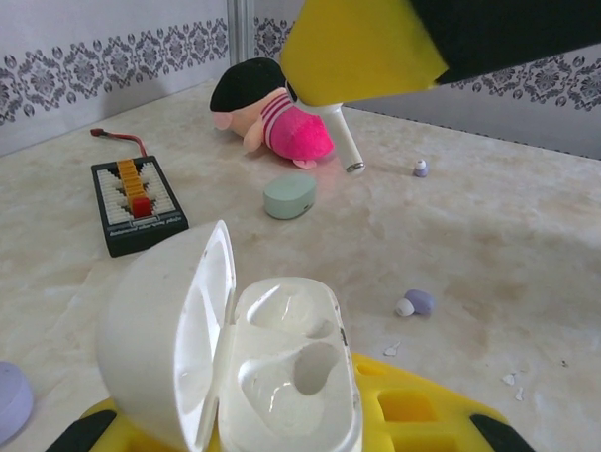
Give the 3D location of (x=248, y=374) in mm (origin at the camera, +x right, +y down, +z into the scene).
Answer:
(-8, 24, 61)

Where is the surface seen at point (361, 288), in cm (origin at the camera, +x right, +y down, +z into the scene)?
(4.7, 4.9, 30.3)

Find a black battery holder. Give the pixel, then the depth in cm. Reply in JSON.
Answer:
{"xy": [136, 200], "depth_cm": 33.9}

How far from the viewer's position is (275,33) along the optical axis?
74.2 centimetres

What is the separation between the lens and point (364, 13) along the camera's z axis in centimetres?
7.4

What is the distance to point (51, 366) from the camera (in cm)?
23.1

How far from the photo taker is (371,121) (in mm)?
603

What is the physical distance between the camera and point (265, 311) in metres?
0.08

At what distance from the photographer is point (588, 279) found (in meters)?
0.32

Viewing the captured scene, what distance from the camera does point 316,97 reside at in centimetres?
9.7

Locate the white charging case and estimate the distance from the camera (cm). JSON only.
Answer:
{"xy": [275, 380], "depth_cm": 6.2}

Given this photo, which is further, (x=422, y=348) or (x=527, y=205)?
(x=527, y=205)

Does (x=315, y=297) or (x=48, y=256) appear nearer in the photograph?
(x=315, y=297)

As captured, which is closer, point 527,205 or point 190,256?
point 190,256

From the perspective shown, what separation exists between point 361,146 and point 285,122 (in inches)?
5.18

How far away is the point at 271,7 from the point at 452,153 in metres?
0.45

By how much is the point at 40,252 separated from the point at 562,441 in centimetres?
38.7

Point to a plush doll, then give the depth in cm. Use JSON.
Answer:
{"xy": [270, 111], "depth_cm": 45.7}

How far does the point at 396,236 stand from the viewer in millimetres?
360

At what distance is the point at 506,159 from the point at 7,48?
0.62 m
